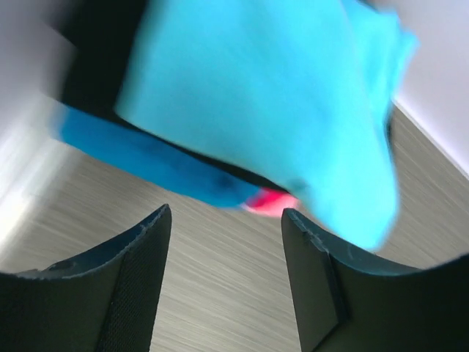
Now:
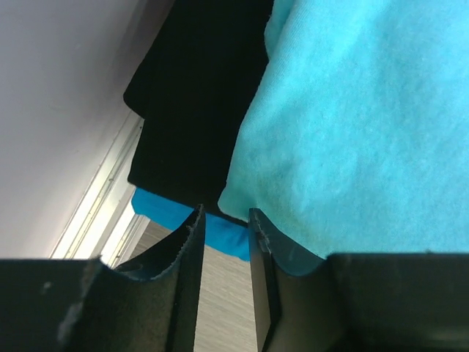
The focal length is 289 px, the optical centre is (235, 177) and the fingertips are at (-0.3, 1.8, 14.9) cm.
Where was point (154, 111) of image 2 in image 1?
[80, 37]
